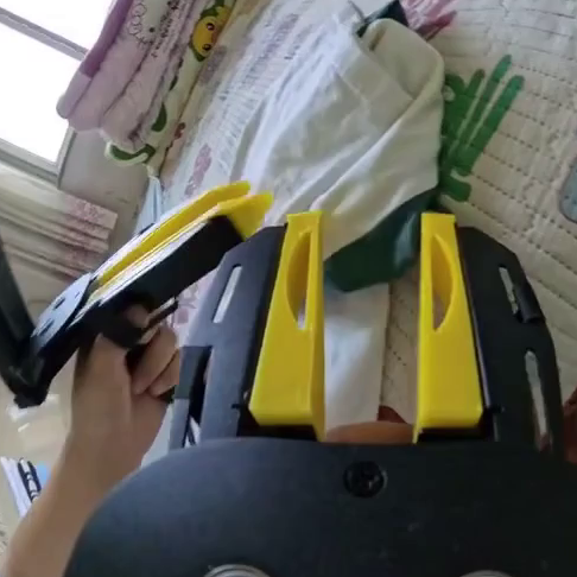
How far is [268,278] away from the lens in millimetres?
93

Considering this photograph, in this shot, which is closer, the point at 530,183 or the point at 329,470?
the point at 329,470

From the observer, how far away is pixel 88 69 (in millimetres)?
946

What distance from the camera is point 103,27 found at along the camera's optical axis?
0.86 m

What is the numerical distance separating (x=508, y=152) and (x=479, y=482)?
16.6 cm

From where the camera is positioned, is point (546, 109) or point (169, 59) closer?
point (546, 109)

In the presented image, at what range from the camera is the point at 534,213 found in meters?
0.13

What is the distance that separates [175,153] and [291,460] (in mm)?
1207

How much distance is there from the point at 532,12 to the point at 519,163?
114 mm

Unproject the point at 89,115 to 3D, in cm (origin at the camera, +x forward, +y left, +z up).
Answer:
(106.5, 78.8, 59.2)

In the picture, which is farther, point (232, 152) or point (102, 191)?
point (102, 191)

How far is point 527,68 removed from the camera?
12.8cm

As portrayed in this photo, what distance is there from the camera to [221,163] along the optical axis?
557 mm

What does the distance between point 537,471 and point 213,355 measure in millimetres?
70

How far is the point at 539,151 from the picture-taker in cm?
12.7

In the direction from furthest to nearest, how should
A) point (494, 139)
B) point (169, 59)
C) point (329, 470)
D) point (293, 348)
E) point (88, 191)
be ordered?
1. point (88, 191)
2. point (169, 59)
3. point (494, 139)
4. point (293, 348)
5. point (329, 470)

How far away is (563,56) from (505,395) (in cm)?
18.6

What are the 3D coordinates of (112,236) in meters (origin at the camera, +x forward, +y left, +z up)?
(1.923, 1.081, 0.266)

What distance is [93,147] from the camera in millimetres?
1605

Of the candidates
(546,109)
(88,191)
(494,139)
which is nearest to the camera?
(546,109)

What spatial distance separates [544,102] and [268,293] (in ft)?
0.56

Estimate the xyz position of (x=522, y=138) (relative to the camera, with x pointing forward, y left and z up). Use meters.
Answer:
(0.134, -0.122, 0.076)

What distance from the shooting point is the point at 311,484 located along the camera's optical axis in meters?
0.05
